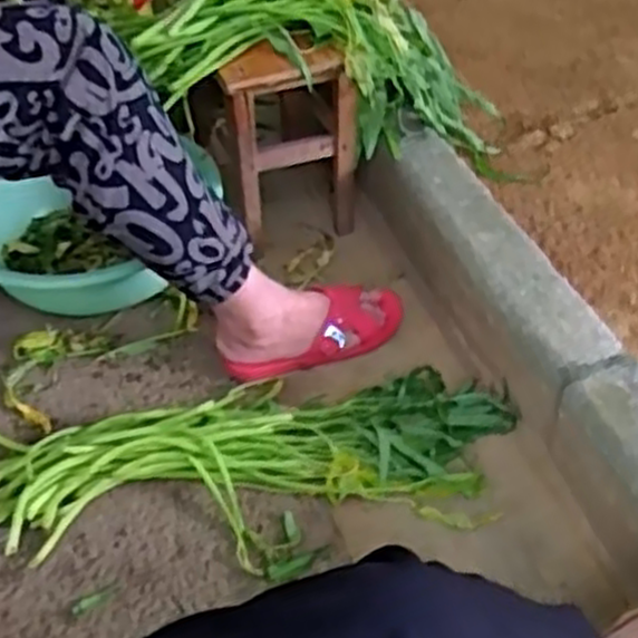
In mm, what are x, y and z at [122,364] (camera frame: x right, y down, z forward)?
(-241, 55, 1098)

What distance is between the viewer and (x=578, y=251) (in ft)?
3.660

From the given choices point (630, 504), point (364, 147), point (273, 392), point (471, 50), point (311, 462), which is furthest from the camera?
point (471, 50)

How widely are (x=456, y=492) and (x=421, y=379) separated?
0.159 meters

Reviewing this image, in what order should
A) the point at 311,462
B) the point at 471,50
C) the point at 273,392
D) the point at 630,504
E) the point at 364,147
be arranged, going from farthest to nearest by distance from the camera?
1. the point at 471,50
2. the point at 364,147
3. the point at 273,392
4. the point at 311,462
5. the point at 630,504

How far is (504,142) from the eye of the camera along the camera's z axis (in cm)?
130.5

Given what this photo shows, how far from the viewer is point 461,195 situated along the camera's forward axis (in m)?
1.115

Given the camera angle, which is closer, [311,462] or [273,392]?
[311,462]

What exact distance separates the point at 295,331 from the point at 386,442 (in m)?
0.185

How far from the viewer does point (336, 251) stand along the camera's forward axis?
122.4 centimetres

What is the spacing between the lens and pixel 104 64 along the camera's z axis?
837 mm

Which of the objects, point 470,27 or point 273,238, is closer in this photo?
point 273,238

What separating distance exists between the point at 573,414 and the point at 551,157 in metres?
0.527

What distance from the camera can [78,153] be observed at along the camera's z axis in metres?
0.844

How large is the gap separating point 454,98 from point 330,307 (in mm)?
400

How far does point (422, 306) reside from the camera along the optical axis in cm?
116.0

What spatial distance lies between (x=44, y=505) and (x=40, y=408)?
16.0 cm

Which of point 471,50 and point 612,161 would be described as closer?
point 612,161

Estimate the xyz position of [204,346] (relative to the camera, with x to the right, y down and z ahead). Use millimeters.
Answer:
(-142, 34, 1112)

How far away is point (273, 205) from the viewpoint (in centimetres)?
124.3

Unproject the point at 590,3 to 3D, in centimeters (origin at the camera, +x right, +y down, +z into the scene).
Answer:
(51.4, -59.6, 161.0)

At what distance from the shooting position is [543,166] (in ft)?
4.108

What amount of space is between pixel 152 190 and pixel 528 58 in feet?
2.843
